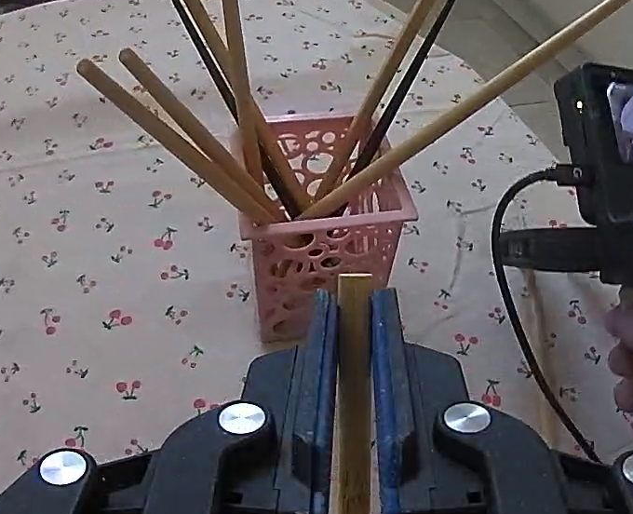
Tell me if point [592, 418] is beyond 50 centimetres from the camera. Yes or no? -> no
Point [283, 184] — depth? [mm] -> around 287 millimetres
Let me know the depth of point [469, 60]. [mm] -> around 998 millimetres
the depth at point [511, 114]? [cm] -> around 47.0 centimetres
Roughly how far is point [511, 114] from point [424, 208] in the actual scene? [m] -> around 0.153 metres
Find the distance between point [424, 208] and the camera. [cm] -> around 39.1 centimetres
